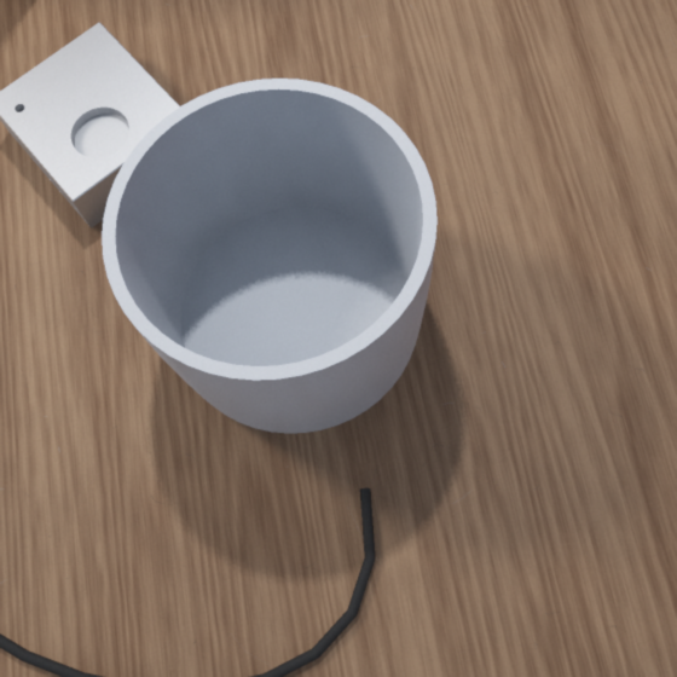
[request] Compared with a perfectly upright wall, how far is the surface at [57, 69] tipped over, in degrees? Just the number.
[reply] 90
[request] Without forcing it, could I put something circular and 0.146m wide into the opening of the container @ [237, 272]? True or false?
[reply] False
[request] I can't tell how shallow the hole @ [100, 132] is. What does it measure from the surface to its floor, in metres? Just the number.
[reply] 0.005
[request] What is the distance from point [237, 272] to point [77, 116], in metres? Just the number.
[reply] 0.093
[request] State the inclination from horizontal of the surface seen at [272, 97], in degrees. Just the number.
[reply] 89
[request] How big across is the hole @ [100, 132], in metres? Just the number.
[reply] 0.024
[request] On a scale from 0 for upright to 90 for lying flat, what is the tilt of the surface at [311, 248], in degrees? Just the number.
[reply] 90
